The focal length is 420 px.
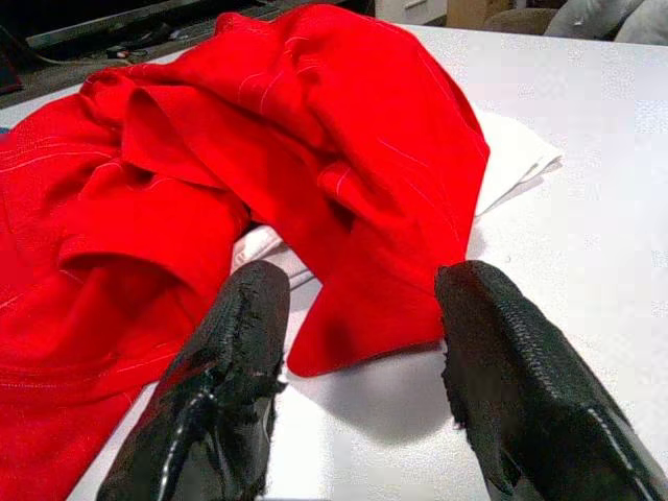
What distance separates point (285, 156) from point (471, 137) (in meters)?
0.112

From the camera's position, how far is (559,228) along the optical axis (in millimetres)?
259

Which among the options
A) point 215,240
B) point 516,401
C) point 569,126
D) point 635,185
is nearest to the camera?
point 516,401

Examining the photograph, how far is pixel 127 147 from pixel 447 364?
213 mm

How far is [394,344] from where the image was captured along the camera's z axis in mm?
187

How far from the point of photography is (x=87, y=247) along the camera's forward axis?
0.622 feet

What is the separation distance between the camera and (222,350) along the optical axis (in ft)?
0.219

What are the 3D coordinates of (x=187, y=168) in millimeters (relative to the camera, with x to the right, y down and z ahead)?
(-81, -44, 241)

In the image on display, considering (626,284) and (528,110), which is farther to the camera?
(528,110)

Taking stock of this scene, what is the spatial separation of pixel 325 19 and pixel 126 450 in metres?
0.266

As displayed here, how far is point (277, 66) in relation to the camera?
0.240 meters

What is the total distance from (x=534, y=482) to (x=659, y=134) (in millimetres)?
370

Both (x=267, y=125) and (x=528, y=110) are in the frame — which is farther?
(x=528, y=110)

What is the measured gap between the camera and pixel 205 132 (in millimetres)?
242

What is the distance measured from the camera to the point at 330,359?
198mm

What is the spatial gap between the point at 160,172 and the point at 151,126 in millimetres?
30

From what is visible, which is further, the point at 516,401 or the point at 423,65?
the point at 423,65

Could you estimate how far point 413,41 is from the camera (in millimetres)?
253

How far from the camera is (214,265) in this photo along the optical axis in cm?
20.8

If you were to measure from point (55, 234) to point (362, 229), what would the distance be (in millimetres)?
147

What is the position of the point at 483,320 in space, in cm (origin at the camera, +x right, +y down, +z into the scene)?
(2.8, 1.4, 7.6)

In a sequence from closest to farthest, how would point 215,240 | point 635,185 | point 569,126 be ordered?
point 215,240, point 635,185, point 569,126

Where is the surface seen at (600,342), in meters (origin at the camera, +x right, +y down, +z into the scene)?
(0.126, 0.046, 0.196)
